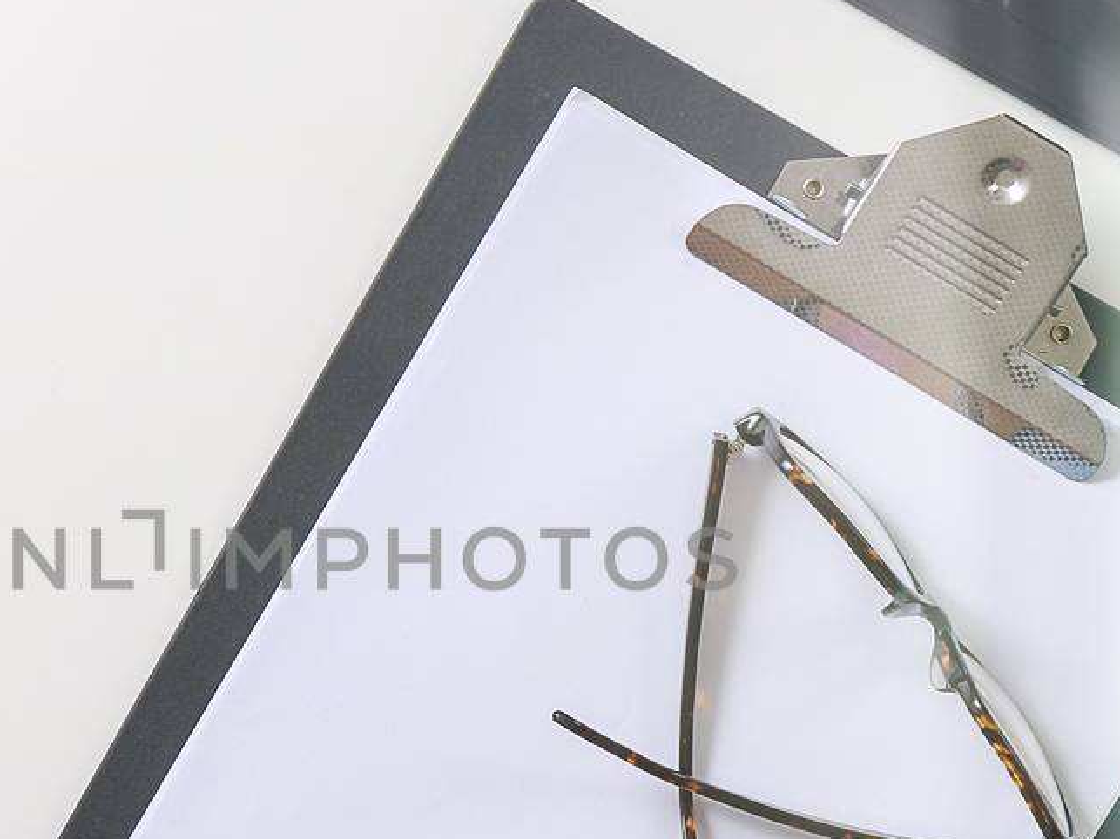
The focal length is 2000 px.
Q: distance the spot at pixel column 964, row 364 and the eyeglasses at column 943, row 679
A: About 7.9 centimeters
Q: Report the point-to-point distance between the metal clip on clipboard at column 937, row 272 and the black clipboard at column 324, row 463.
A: About 16.0 centimeters
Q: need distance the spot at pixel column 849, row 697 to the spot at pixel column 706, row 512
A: About 6.0 centimeters
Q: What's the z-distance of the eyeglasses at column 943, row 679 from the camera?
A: About 50.3 centimeters
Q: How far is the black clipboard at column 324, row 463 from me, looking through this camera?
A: About 51.1 centimeters
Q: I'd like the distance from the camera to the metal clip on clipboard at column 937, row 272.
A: About 49.4 centimeters
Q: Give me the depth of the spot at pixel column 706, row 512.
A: About 50.3 centimeters
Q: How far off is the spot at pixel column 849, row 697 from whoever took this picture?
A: About 50.8 centimeters
